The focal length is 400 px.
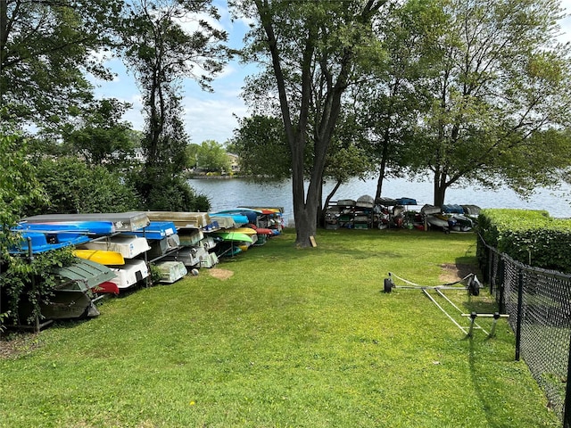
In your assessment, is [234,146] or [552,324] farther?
[234,146]

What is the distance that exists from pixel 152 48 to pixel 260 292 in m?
14.1

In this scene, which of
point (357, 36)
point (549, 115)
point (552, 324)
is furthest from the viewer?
point (549, 115)

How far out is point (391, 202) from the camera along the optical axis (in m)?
26.7

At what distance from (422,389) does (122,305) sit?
264 inches

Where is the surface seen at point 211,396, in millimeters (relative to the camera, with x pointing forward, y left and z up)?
(4344, 809, -1982)

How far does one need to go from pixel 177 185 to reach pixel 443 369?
17.1m

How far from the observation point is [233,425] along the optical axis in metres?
3.79

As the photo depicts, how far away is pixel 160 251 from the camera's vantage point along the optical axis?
1116cm

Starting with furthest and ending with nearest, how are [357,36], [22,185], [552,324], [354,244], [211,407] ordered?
1. [354,244]
2. [357,36]
3. [22,185]
4. [552,324]
5. [211,407]

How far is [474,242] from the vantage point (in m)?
18.7

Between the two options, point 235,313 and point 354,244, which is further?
point 354,244

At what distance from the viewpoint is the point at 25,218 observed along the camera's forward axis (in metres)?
10.6

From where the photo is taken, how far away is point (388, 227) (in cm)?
2539

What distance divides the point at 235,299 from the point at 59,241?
3.83m

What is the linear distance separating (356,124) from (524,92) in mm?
9237

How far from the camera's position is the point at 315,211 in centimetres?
1723

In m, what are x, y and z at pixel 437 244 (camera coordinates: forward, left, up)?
(17.97, -6.83, -1.38)

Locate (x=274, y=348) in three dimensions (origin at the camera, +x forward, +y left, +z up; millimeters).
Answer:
(5926, 165, -1990)

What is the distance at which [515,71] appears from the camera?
869 inches

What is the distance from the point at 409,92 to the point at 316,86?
5882 millimetres

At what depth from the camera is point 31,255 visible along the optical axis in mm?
6715

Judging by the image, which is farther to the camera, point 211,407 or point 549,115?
point 549,115
